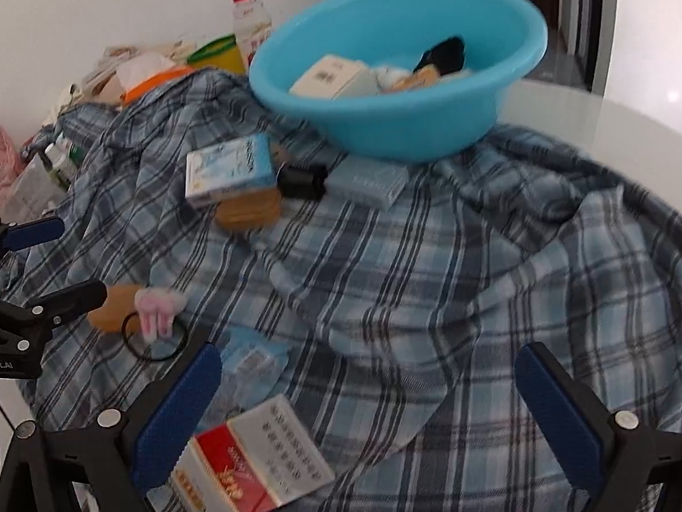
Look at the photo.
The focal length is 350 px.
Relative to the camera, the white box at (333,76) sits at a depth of 0.290 meters.
